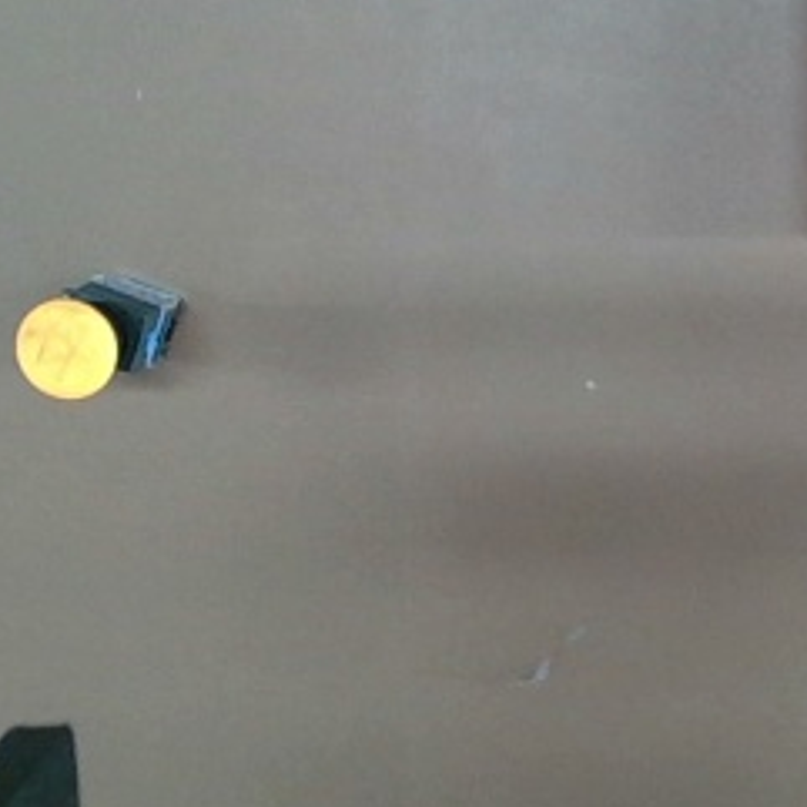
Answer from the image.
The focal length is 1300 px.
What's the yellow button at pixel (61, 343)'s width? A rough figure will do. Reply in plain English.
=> Side to side, the width of the yellow button at pixel (61, 343) is about 4 cm.
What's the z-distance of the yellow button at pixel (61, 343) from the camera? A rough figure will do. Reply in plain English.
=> The yellow button at pixel (61, 343) appears at a camera distance of 49 cm.
